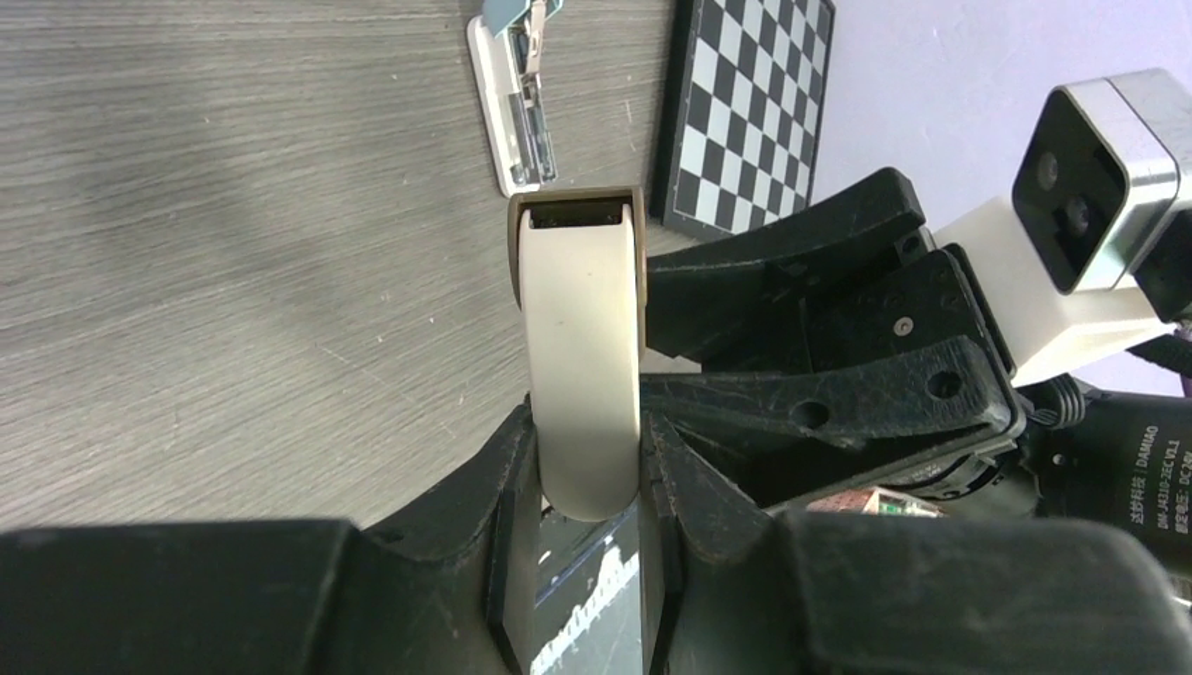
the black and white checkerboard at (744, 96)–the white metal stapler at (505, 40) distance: 31 cm.
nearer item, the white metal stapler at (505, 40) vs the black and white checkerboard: The white metal stapler.
